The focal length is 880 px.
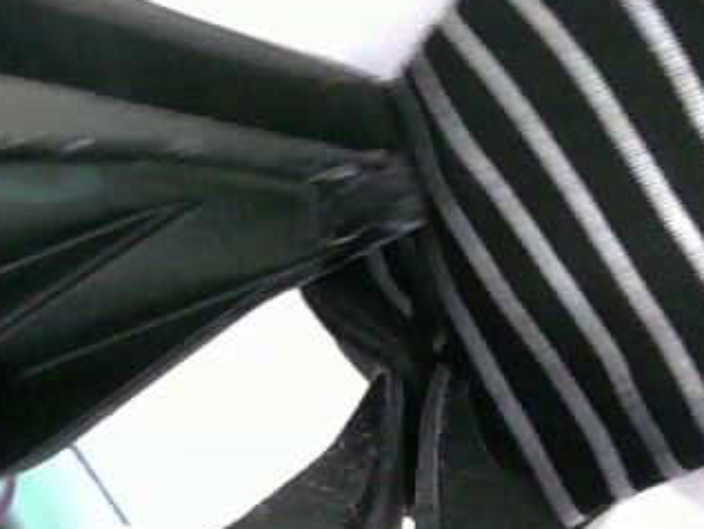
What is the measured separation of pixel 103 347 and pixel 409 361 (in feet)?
0.158

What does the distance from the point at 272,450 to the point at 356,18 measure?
5.76 inches

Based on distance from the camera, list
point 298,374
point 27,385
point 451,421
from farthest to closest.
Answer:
point 298,374 > point 27,385 > point 451,421

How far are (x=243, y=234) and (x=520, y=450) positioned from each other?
0.061 m

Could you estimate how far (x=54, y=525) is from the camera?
2.017ft

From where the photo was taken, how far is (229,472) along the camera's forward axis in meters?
0.295

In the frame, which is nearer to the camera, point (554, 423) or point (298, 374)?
point (554, 423)

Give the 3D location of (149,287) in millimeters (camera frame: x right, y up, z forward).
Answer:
(-30, -4, 134)

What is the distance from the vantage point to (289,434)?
243mm

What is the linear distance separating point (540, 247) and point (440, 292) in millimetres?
24

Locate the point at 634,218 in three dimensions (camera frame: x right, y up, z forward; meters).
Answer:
(0.039, 0.006, 0.117)

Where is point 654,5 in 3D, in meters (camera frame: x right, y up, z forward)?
(0.036, 0.031, 0.102)

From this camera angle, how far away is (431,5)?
0.441 ft

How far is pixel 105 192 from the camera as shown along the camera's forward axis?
0.118 metres

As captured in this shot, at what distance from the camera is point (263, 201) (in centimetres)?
12.6

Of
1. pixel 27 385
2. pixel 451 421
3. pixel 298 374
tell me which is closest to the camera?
pixel 451 421

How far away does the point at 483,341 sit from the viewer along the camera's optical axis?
148 mm

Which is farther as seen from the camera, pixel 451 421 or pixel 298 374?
pixel 298 374

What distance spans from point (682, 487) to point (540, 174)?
54 millimetres

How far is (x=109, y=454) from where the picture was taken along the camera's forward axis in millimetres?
416

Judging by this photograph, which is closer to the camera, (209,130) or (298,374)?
(209,130)

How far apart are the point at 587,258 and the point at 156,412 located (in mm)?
239

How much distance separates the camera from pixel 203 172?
119 millimetres
